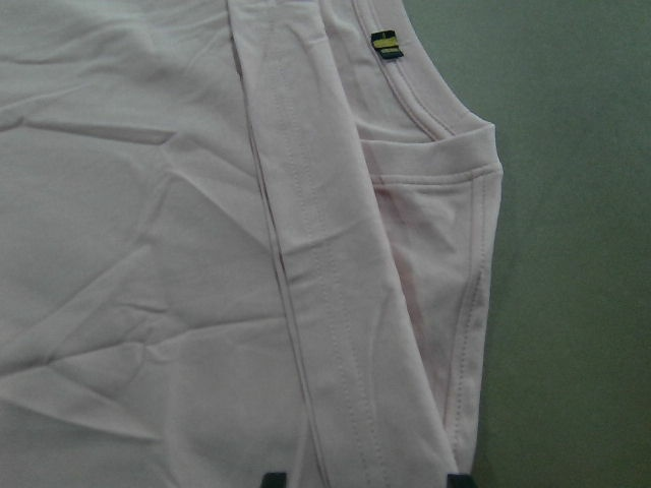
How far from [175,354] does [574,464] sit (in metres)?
0.150

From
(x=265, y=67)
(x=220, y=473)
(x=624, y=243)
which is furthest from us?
(x=265, y=67)

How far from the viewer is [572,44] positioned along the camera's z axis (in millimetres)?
226

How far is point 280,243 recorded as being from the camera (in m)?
0.191

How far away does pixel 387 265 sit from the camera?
0.182m

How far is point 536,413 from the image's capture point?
0.560 ft

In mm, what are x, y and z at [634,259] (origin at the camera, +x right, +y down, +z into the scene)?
(124, 7, 189)

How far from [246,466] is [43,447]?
0.075m

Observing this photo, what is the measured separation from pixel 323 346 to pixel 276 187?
6.9cm

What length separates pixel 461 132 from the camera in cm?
20.9

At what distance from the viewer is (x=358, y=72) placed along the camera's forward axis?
0.223 meters

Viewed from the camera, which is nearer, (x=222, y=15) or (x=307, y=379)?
(x=307, y=379)

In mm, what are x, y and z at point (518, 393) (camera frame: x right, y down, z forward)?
(71, 56, 173)

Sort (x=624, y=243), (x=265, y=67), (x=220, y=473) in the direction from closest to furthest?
1. (x=220, y=473)
2. (x=624, y=243)
3. (x=265, y=67)

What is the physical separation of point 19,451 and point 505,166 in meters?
0.221

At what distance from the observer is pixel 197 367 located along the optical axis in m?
0.177

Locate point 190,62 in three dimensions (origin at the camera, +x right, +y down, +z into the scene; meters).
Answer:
(-0.065, -0.086, 0.225)

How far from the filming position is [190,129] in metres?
0.212

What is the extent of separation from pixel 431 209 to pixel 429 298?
3.8 centimetres

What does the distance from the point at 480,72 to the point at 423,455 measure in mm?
170

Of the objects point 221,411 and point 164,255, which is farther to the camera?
point 164,255

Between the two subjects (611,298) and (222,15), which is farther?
(222,15)

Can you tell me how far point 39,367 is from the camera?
179 millimetres
